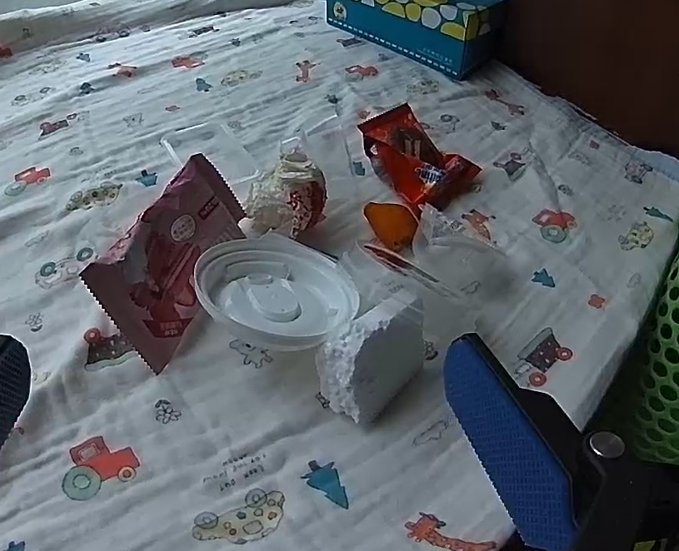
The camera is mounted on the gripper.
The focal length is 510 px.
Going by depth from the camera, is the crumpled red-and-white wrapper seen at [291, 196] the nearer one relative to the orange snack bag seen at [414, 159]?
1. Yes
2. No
1.
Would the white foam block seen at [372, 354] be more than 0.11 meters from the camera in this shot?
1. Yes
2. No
1.
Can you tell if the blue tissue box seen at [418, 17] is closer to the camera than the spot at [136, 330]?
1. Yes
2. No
2.
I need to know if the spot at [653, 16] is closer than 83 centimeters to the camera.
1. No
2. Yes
2.
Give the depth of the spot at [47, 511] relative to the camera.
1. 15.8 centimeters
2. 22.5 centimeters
2.
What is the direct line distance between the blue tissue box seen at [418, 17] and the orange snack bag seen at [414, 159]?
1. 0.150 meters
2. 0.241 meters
2.
